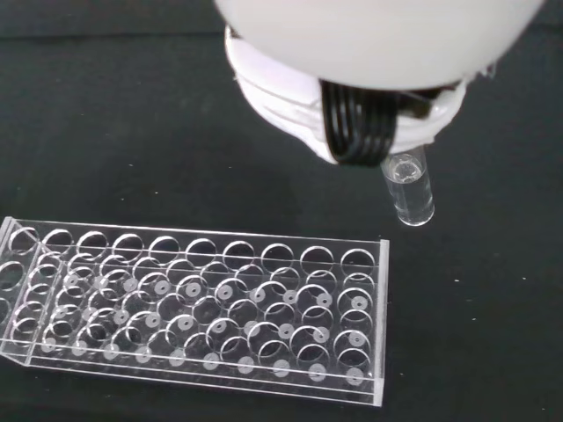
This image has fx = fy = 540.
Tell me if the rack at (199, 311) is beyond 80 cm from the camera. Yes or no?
No.
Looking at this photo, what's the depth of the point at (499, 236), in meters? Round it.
The camera is 0.39 m from the point at (499, 236).
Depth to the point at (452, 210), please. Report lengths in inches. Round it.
I'd estimate 16 in.
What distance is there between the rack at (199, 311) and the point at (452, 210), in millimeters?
About 201 mm.
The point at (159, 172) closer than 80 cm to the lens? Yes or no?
Yes.
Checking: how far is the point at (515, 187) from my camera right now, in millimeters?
Roughly 406 mm.
